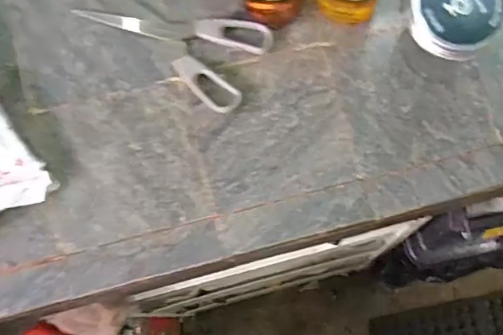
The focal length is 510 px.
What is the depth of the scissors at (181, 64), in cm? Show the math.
Edges: (74, 10), (243, 101)
Real size parallel to the image plane: about 19.4 cm
Size in the image = sqrt((243 - 74)^2 + (101 - 10)^2) = 192 px
Distance from the camera = focal length * real size / size in the image = 510 * 19.4 / 192 = 51.5 cm
